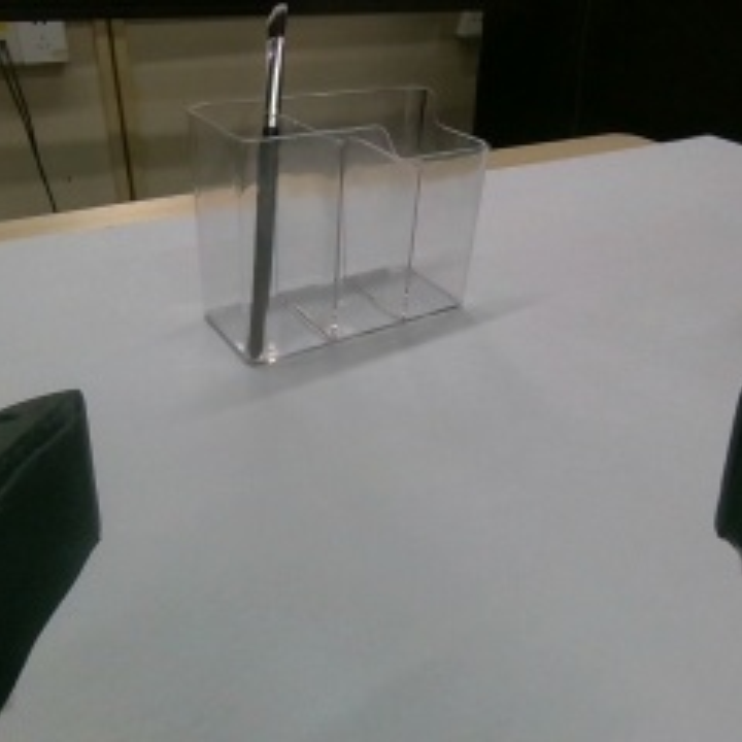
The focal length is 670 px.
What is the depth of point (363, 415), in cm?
27.5
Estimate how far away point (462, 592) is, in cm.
20.4
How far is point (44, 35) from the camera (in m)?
1.241
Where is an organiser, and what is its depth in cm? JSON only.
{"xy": [375, 174], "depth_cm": 28.0}
